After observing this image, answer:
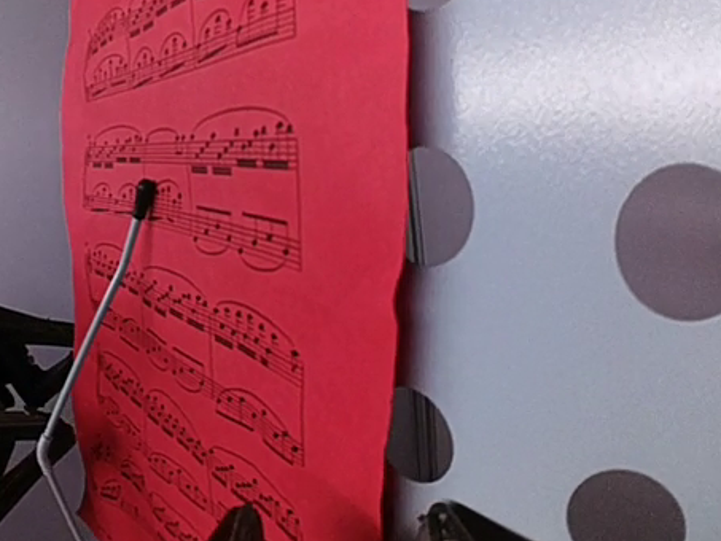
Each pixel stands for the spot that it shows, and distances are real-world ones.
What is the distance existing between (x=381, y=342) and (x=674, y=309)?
52 millimetres

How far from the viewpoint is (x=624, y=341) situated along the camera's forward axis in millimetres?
70

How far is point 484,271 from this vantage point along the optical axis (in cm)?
8.5

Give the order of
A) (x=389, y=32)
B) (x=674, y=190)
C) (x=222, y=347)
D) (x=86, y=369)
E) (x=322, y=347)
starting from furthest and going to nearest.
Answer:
(x=86, y=369) > (x=222, y=347) > (x=322, y=347) > (x=389, y=32) > (x=674, y=190)

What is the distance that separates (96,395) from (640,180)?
0.224 meters

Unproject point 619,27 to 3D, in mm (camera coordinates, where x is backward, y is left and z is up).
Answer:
(-63, -36, 33)

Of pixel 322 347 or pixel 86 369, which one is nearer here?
pixel 322 347

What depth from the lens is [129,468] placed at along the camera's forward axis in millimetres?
202

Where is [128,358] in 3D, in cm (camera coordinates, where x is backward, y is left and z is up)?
(-18.4, 8.5, -3.3)

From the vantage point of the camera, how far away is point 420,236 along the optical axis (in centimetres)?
9.3

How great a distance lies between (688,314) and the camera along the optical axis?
2.49 inches

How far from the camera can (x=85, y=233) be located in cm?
20.7

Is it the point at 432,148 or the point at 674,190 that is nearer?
the point at 674,190

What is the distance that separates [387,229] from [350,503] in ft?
0.196

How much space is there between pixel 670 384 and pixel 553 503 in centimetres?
2.8

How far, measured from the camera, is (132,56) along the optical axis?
0.161m

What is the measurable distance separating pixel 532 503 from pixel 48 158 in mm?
624

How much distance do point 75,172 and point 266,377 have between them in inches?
5.90

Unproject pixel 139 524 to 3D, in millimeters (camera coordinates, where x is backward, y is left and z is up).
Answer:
(-206, 95, -113)

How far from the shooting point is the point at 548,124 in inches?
2.89

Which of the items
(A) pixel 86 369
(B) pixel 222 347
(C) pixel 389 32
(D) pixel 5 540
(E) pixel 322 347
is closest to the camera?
(C) pixel 389 32

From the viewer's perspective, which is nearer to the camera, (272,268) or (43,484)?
(272,268)

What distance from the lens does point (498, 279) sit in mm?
83
